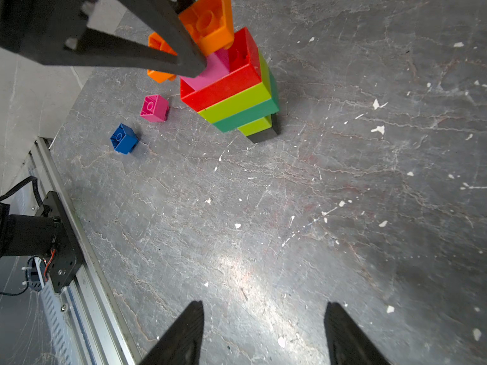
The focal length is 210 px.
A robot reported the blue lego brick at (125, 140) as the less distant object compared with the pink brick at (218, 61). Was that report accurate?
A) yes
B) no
B
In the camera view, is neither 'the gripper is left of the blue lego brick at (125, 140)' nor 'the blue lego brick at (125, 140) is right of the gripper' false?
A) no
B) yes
A
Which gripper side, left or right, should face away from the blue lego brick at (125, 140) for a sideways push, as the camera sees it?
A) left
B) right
B
